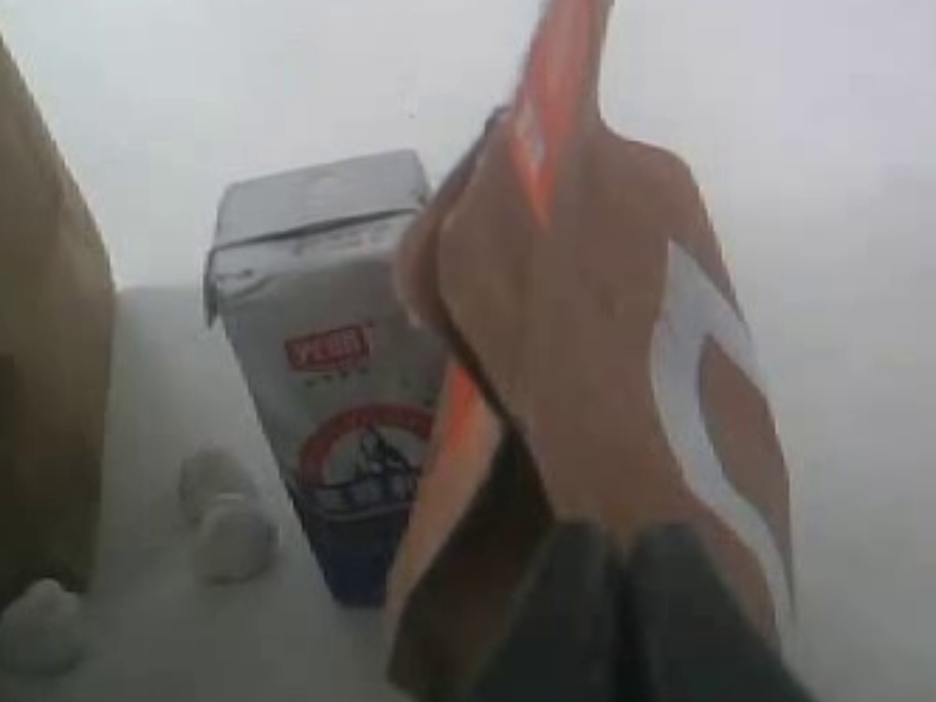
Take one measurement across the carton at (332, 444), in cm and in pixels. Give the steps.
Real span ≈ 10.8 cm
Edges: (309, 171), (346, 601)
Span in pixels = √((346 − 309)² + (601 − 171)²) = 432 px
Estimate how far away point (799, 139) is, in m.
0.498
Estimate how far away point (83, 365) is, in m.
0.411
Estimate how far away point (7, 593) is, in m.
0.359
